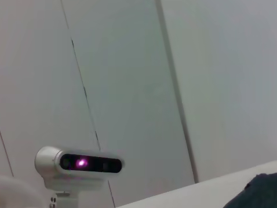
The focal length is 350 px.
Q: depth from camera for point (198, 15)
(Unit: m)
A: 0.95m
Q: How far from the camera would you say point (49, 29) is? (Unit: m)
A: 1.27m
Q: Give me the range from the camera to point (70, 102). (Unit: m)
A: 1.30m
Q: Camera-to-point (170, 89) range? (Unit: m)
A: 1.31m
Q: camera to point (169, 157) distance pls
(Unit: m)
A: 1.34m
